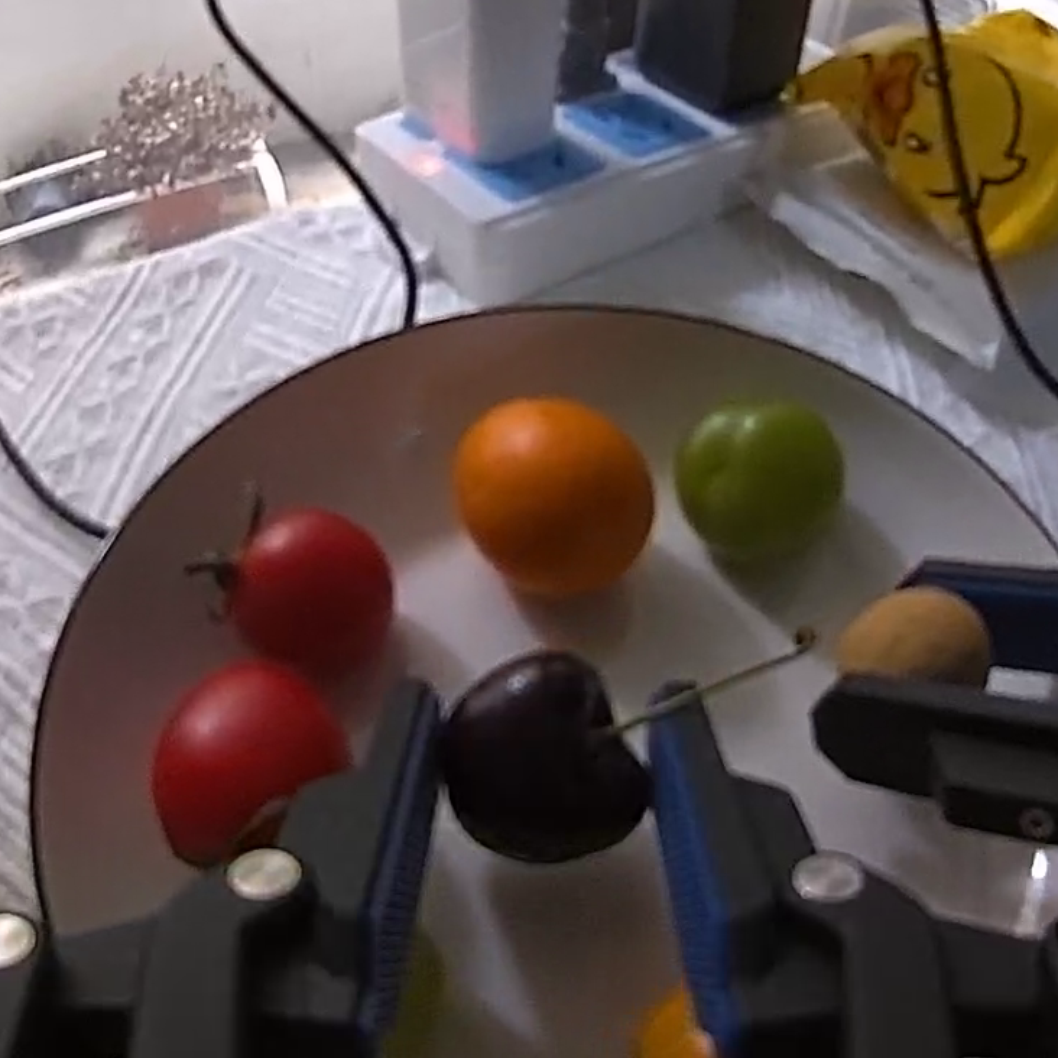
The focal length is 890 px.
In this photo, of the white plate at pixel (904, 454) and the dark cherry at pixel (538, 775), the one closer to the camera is the dark cherry.
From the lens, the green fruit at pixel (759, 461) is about 6 inches away.
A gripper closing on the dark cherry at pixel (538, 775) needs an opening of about 1 inch.
